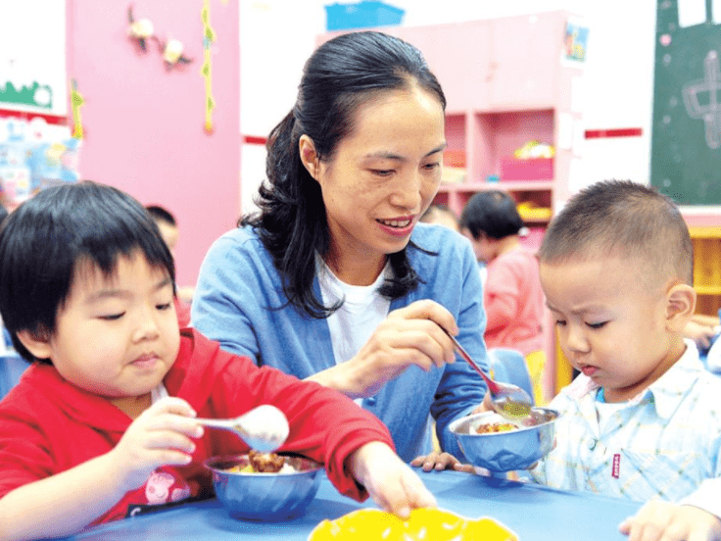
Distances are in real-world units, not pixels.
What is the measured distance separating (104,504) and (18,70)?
4.48 meters

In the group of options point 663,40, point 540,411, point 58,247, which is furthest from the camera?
point 663,40

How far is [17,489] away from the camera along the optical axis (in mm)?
932

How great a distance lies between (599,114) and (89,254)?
600 cm

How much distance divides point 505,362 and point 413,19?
226 inches

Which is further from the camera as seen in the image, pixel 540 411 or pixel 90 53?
pixel 90 53

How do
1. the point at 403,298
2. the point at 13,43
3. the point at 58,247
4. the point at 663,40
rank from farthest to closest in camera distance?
the point at 663,40
the point at 13,43
the point at 403,298
the point at 58,247

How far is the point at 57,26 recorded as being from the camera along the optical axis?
5.10 metres

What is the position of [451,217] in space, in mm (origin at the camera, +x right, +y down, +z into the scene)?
(513, -302, 4738)

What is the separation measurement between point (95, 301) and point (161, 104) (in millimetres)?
5125

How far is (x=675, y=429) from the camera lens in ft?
4.22

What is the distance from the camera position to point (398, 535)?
92 cm

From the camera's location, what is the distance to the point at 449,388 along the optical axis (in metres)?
1.67

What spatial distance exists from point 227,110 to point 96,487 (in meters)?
5.86

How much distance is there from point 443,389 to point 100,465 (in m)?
0.89

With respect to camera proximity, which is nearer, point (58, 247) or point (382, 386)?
point (58, 247)

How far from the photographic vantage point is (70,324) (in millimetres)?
1072

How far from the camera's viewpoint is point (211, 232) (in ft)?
21.3

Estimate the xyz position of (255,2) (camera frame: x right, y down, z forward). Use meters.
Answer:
(-0.87, -2.23, 6.92)

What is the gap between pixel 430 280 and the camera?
168 centimetres

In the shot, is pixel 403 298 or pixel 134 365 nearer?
pixel 134 365

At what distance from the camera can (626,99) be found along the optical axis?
640 cm

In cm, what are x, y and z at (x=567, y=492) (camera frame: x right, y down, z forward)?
(28, 30, 114)
